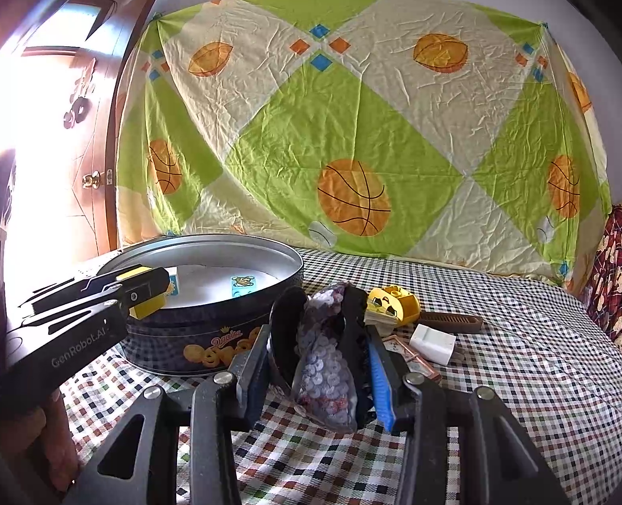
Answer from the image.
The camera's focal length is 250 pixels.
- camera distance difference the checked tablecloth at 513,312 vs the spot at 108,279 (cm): 17
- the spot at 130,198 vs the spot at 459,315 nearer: spot at 459,315
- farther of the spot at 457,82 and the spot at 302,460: spot at 457,82
